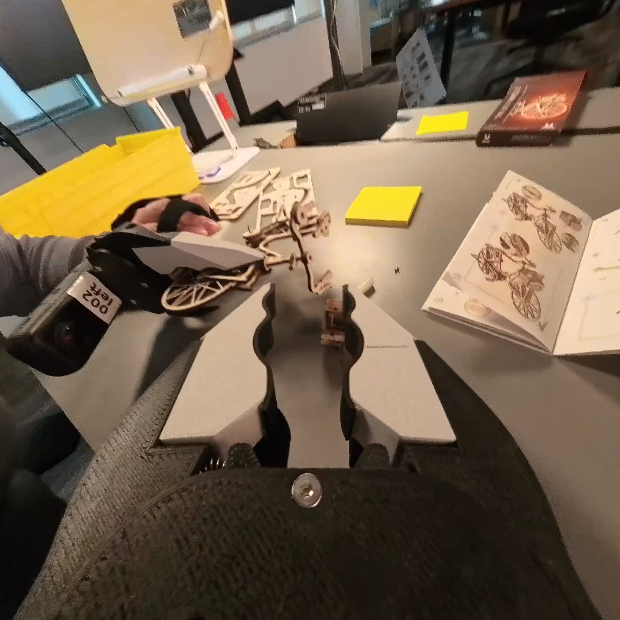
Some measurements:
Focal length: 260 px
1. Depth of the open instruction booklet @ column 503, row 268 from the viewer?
Its depth is about 196 mm.
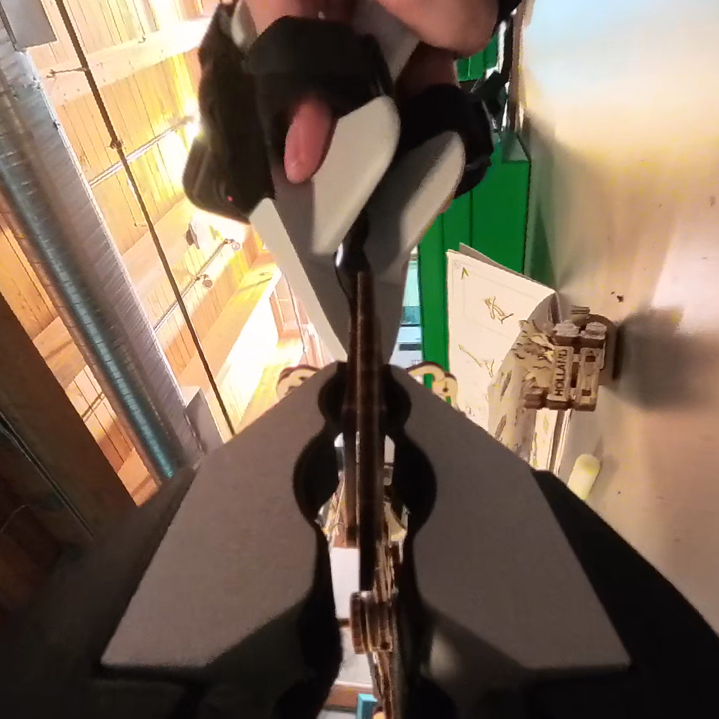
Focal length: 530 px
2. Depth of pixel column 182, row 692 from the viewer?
Its depth is about 57 mm.
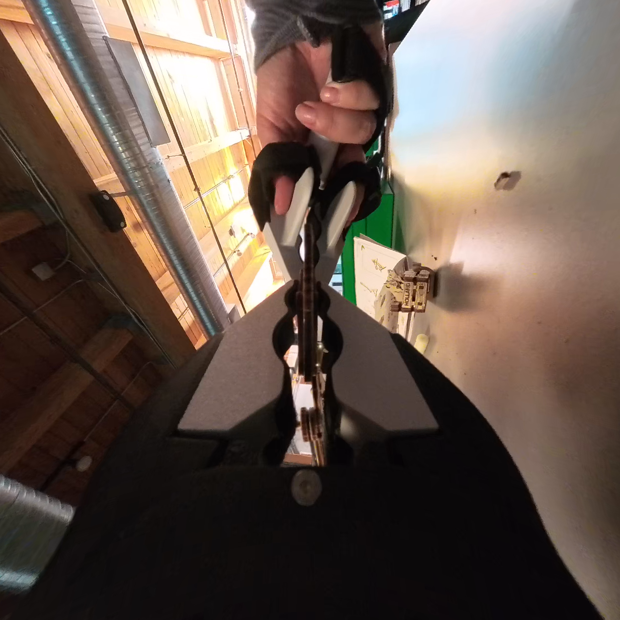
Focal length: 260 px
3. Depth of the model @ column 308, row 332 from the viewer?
Its depth is about 118 mm.
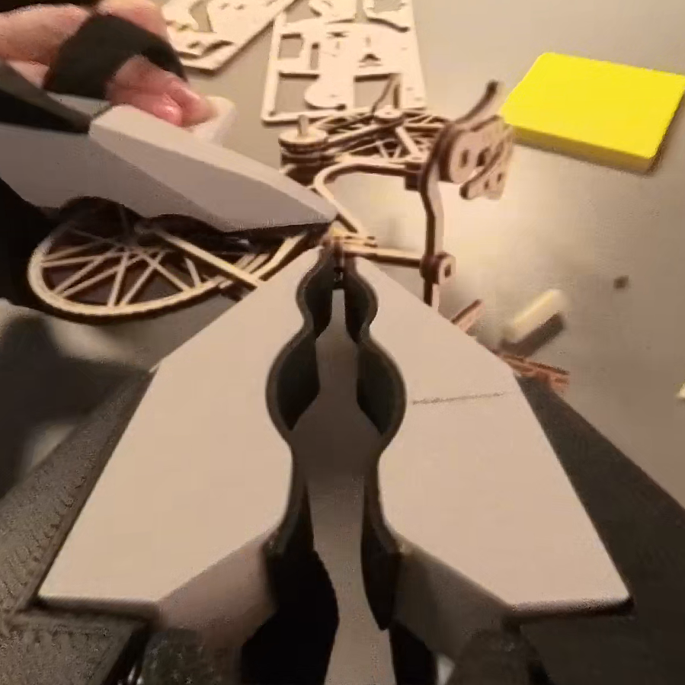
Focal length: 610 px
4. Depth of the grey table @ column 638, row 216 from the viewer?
Its depth is about 269 mm.
